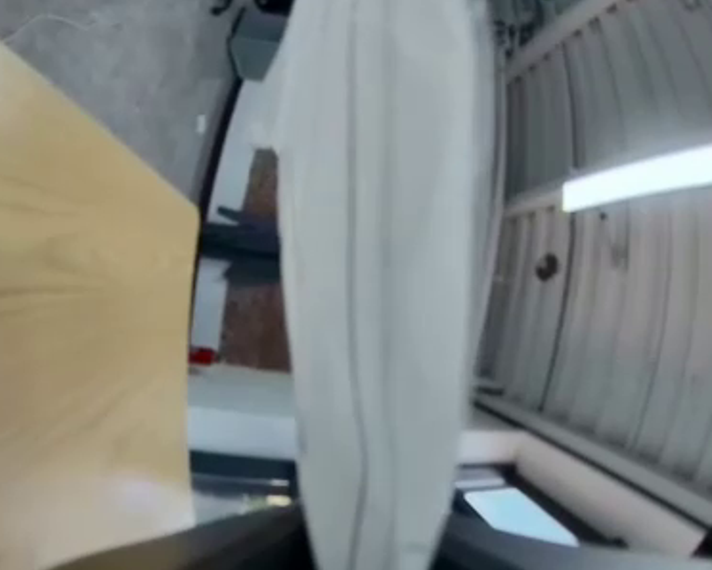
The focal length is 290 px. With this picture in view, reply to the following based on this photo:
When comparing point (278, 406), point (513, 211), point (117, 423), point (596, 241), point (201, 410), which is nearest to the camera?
point (117, 423)

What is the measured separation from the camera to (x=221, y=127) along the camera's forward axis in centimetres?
242.7

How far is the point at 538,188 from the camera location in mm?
2404

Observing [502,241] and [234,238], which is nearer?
[234,238]

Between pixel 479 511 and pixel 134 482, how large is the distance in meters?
1.513

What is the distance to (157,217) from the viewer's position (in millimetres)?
278

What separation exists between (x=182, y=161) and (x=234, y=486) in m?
2.136

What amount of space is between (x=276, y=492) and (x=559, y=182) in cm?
305.4

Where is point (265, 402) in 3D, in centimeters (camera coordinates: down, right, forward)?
(66.2, -52.8, 150.1)

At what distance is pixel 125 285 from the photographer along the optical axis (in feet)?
0.724

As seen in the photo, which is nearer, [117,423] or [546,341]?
[117,423]

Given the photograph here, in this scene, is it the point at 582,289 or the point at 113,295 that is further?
the point at 582,289

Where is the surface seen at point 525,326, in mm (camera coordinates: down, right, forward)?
(311, 1526, 2385)

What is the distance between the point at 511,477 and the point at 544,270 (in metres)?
1.485

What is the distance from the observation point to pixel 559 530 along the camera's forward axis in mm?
1048

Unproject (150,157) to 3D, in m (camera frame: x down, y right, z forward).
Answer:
(-0.770, -1.114, 1.401)

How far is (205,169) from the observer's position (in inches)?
92.43

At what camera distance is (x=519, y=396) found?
2197 mm

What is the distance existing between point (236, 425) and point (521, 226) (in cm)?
300.1

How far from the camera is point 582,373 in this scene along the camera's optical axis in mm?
1694

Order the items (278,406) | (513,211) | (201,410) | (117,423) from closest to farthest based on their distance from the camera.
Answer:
1. (117,423)
2. (201,410)
3. (278,406)
4. (513,211)

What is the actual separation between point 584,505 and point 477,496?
681 millimetres

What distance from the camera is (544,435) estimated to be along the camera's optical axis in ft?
5.343
